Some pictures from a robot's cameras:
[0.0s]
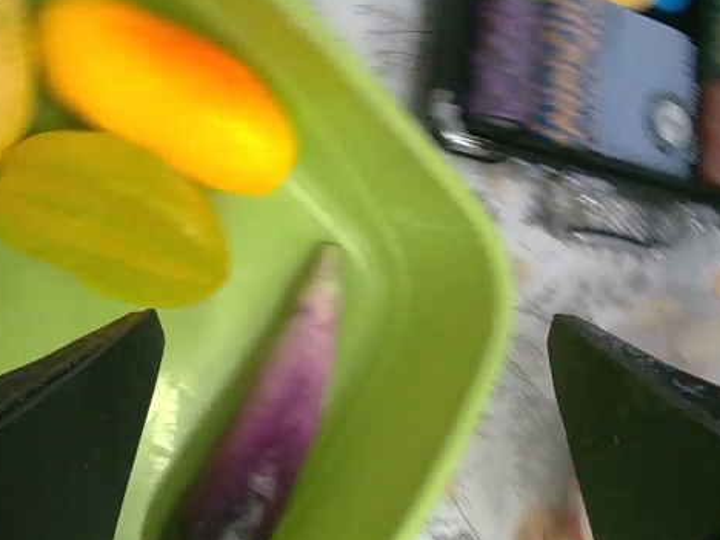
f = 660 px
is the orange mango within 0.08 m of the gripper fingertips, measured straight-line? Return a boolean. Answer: False
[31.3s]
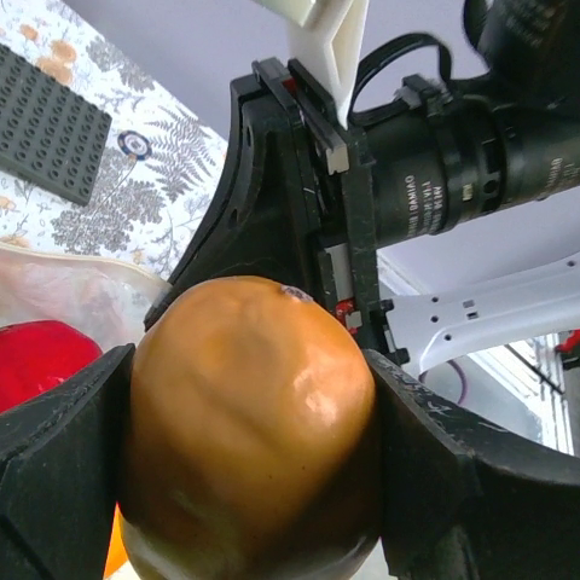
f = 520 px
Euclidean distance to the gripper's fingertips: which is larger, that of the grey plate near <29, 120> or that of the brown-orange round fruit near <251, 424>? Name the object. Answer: The grey plate
